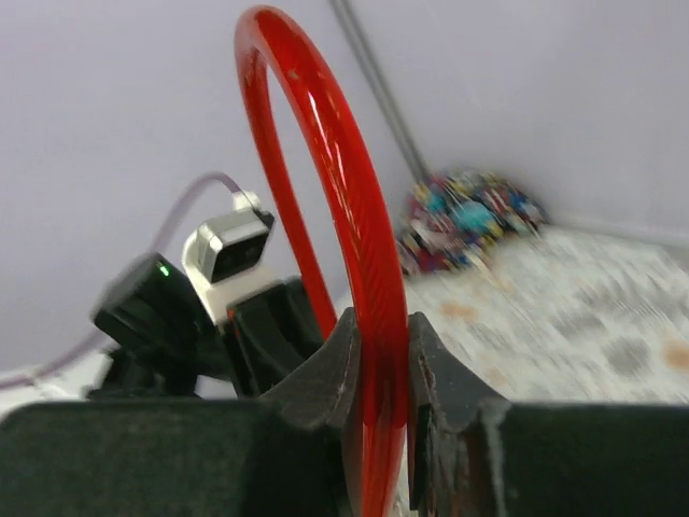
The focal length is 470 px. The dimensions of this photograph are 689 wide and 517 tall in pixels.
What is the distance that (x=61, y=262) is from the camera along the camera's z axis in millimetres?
747

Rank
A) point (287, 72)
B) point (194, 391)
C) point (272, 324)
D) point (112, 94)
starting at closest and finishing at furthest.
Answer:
1. point (287, 72)
2. point (272, 324)
3. point (194, 391)
4. point (112, 94)

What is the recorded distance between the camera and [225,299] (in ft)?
1.08

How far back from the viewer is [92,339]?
0.79m

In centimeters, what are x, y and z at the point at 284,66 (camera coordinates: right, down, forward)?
(-1.3, -4.3, 10.7)

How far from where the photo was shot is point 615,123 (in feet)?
2.08

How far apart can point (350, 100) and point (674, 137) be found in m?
0.59

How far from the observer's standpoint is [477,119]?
0.83 m

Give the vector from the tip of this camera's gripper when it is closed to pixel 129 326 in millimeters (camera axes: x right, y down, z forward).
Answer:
(-173, 31, 213)

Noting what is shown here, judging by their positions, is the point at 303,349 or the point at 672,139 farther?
the point at 672,139

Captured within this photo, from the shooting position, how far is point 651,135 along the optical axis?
0.60 m

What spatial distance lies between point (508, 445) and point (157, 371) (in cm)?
39.8

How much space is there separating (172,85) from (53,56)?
0.513 ft

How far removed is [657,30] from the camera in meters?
0.52

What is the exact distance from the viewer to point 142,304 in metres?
0.35

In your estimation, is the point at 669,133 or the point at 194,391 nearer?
the point at 194,391

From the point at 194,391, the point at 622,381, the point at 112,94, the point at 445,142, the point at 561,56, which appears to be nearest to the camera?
the point at 194,391

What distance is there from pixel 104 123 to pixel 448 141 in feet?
1.98

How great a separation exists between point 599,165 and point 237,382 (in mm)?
646

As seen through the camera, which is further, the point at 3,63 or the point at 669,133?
the point at 3,63

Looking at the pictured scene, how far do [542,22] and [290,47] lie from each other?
65.1 centimetres

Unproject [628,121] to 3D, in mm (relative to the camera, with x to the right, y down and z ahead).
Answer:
(400, -194, 618)

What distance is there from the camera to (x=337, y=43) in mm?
914

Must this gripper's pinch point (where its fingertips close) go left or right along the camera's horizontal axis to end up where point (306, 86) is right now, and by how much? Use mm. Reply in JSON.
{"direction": "left", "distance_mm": 23}

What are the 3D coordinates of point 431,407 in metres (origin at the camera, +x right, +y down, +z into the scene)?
(0.014, 0.024, 0.073)

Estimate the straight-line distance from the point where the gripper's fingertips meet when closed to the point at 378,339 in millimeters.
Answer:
37

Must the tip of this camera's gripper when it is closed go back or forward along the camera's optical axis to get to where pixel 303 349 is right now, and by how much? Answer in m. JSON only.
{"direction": "forward", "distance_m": 0.194}
